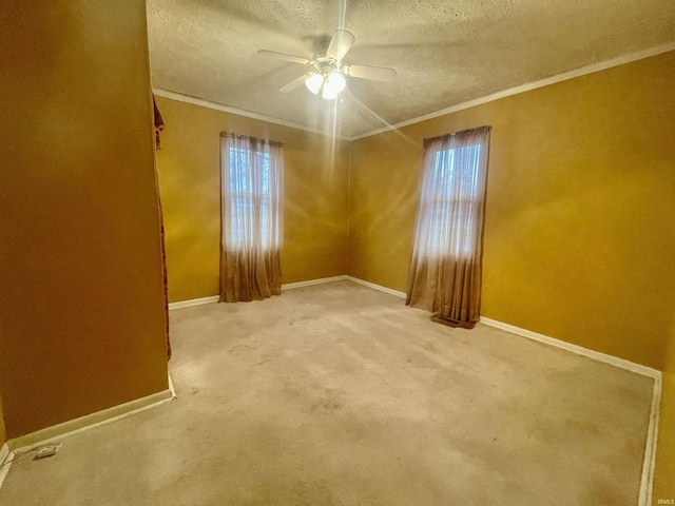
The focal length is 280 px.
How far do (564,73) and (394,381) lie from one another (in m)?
3.03

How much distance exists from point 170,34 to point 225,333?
99.7 inches

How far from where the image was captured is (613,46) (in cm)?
210

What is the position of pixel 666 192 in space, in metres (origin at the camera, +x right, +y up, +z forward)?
(2.46, 0.45, 2.11)

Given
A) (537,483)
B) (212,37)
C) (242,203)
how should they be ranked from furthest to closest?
(242,203) → (212,37) → (537,483)

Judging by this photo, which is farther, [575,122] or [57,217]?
[575,122]

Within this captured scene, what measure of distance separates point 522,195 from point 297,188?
9.62 feet

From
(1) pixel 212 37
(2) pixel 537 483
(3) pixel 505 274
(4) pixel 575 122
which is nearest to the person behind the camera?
(2) pixel 537 483

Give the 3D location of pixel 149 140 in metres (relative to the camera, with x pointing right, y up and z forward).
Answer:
(-1.07, 0.64, 1.61)

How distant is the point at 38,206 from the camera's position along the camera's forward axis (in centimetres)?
138

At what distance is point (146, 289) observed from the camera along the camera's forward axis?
168 cm

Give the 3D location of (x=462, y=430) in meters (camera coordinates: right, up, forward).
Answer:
(0.72, -1.03, 1.63)

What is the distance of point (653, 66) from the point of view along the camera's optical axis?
212cm

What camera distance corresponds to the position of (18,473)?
4.30 feet

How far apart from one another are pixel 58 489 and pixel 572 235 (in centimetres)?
380

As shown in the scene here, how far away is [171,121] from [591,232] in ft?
14.4

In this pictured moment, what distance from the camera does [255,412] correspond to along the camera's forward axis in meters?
1.75

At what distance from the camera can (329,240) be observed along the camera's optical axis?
4871 millimetres

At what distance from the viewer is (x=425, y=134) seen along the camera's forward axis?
3.70 metres

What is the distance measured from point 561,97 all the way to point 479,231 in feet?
4.55

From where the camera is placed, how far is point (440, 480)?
133 centimetres

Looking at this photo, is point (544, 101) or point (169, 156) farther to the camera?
point (169, 156)
